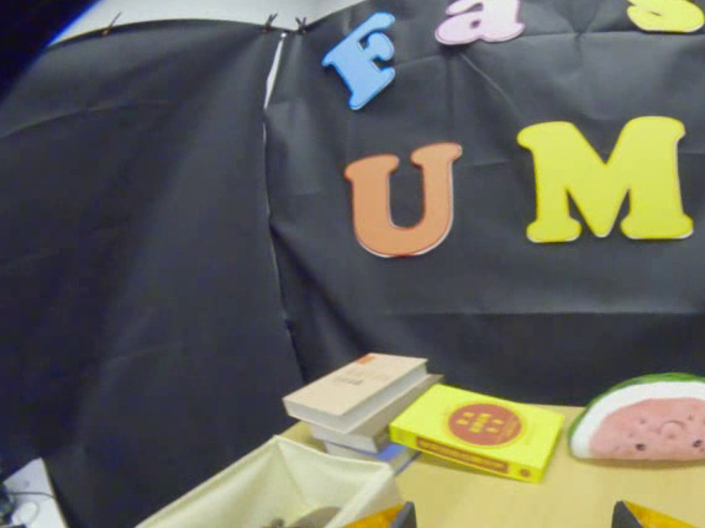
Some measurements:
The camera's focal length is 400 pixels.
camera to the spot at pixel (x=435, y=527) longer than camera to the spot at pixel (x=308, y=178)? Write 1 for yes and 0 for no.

0

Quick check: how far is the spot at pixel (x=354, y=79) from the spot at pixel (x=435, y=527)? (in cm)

about 120 centimetres

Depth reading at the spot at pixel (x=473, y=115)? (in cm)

about 87 centimetres

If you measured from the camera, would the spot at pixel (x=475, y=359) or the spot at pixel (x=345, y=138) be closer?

the spot at pixel (x=475, y=359)

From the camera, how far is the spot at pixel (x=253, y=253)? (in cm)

about 120 centimetres

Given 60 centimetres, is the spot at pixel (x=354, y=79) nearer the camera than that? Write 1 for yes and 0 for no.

0

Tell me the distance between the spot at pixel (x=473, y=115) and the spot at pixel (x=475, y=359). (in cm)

about 68 centimetres

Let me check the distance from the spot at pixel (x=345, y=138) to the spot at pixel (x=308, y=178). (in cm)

about 16 centimetres

